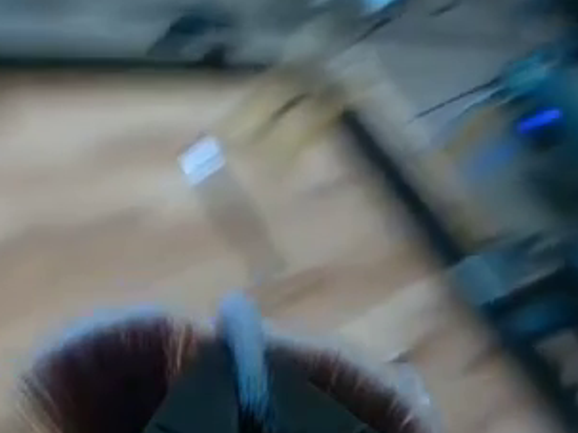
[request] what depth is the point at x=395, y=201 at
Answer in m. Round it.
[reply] 0.71 m
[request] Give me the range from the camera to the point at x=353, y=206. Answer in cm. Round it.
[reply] 65 cm
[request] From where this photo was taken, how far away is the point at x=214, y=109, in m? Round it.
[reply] 0.59 m
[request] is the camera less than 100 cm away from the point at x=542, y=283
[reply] yes
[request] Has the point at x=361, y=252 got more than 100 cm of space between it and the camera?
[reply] no
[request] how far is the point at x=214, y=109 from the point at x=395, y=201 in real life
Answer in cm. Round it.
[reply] 24 cm
